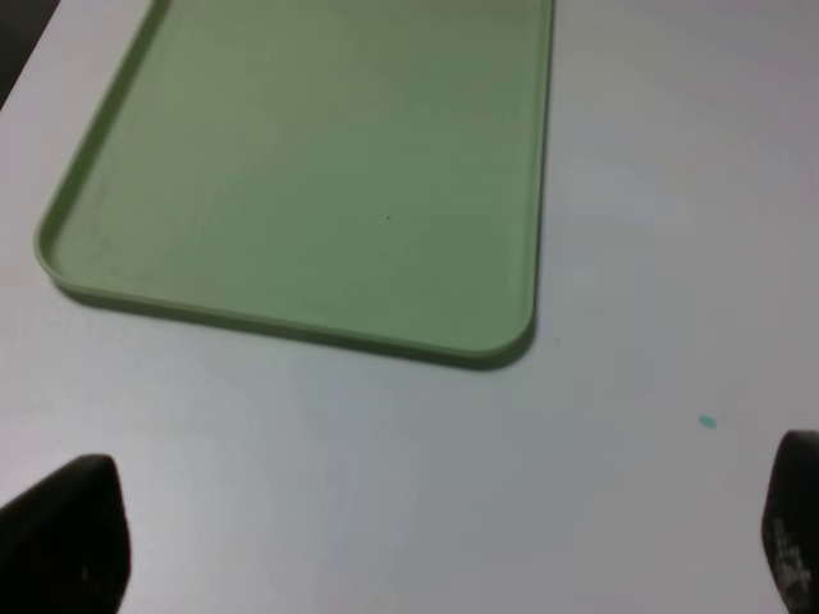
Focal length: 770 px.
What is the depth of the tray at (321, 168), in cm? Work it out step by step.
Real size ~ 27.1 cm
Edges: (76, 155), (541, 185)
Apparent size = sqrt((541 - 76)**2 + (185 - 155)**2) = 466 px
Depth = focal length * real size / apparent size = 770 * 27.1 / 466 = 44.8 cm
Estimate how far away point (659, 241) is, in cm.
46.2
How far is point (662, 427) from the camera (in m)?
0.394
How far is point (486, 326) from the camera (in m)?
0.413
